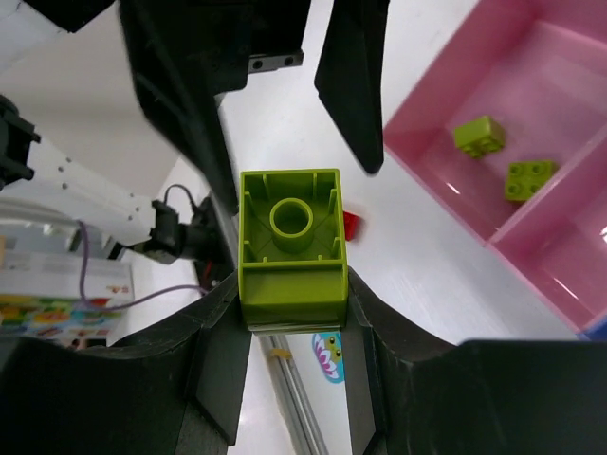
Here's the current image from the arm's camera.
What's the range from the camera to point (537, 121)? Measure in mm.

That's 311 mm.

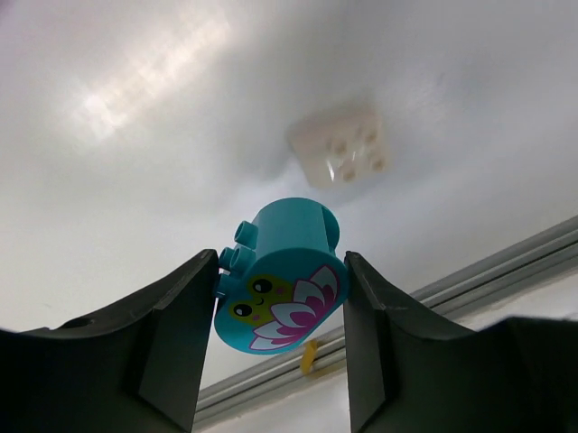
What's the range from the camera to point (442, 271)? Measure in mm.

That's 262 mm.

